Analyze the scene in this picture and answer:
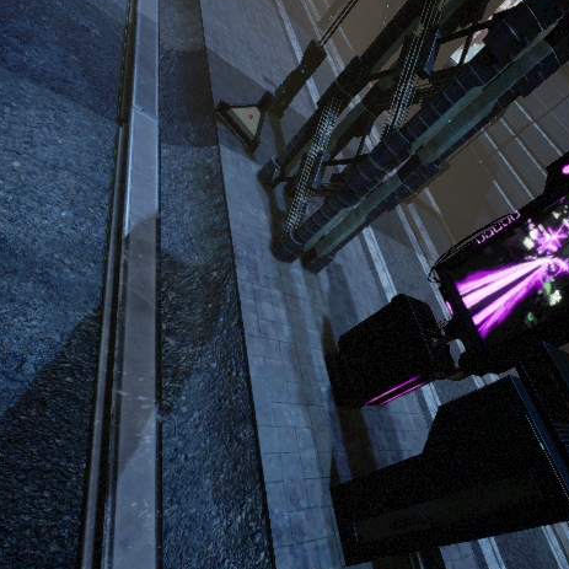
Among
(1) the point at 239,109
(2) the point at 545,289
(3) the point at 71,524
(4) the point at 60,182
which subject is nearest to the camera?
(3) the point at 71,524

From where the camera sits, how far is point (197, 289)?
793 cm

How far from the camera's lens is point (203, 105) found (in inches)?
455

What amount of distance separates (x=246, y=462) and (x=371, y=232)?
31.4 ft

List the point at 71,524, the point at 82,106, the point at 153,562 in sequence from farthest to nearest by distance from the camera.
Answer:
the point at 82,106 → the point at 71,524 → the point at 153,562

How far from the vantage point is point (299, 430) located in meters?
6.57

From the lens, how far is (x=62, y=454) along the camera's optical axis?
532 cm

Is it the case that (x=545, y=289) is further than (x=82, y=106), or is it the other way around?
(x=82, y=106)

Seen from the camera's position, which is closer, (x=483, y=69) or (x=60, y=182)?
(x=483, y=69)

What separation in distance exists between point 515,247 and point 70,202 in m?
7.82

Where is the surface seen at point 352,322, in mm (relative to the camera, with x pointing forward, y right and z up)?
(9536, 1683, -952)

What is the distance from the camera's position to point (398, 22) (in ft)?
25.8

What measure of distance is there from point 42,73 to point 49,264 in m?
5.23

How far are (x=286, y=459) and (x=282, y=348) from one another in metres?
2.05

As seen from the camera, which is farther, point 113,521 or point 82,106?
point 82,106

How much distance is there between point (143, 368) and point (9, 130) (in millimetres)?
5429

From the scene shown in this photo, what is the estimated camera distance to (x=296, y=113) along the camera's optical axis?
1532 cm

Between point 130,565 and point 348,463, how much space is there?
375 cm

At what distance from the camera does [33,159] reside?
7813 millimetres

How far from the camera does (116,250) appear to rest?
7.51 meters

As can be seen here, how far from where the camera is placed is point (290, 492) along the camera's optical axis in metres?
5.79

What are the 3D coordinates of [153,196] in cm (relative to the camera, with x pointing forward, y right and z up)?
(817, -260, 175)

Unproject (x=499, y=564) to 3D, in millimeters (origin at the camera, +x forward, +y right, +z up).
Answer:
(7860, 4617, -6014)
